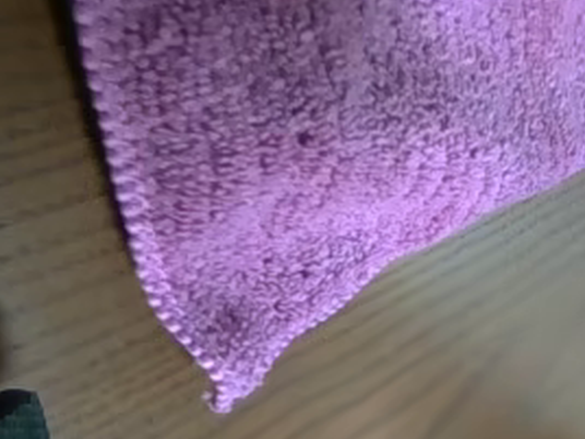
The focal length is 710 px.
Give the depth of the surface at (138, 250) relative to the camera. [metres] 0.113
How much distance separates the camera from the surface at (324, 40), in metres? 0.119
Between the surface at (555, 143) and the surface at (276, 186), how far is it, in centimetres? 10.1
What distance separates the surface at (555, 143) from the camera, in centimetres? 18.8
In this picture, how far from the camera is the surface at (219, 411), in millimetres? 144
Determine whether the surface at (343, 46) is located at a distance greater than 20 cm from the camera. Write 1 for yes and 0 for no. 0
